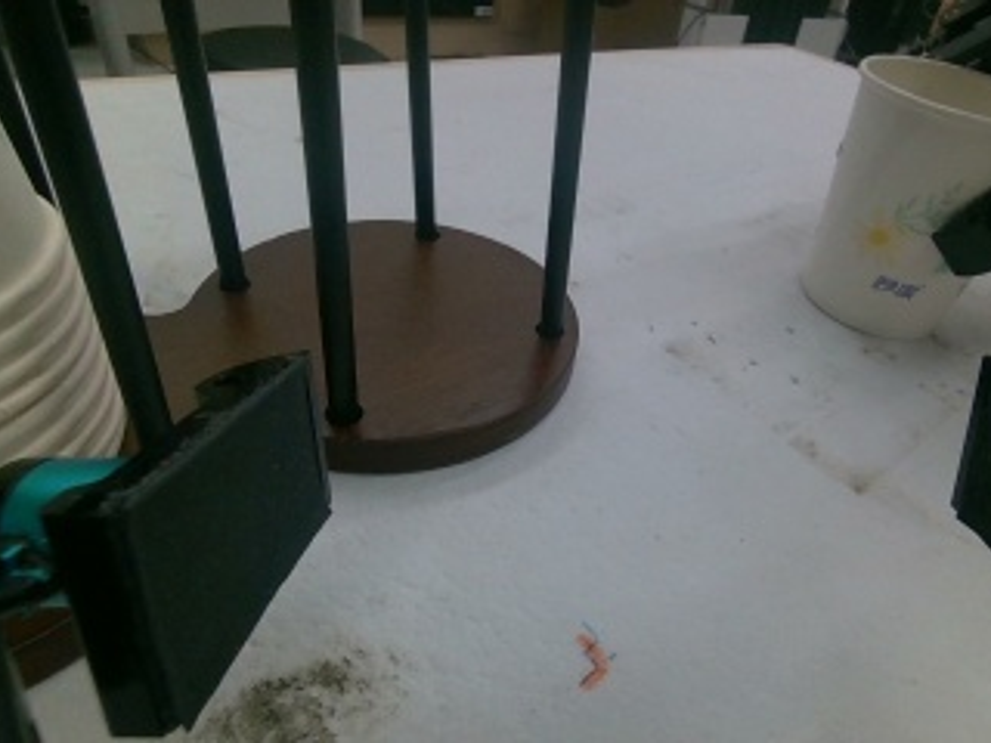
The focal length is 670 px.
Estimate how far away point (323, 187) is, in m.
0.117
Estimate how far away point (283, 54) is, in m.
1.035
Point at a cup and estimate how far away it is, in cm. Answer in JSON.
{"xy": [949, 128], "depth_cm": 19.4}
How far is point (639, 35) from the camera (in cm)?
246.8
